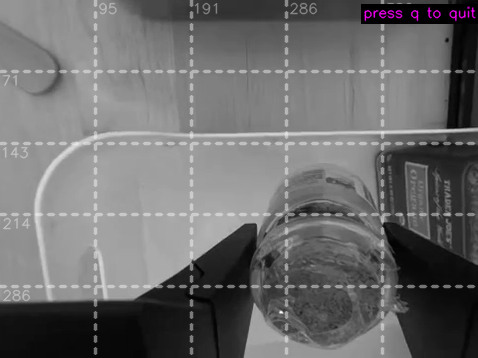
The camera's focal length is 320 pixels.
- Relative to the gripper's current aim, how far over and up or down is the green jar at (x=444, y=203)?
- 5.2 centimetres to the right and 0.2 centimetres up, then it's aligned.
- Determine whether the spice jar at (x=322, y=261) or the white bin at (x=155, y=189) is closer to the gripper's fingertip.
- Should be the spice jar.
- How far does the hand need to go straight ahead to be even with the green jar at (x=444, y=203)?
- Looks like 2.0 centimetres.
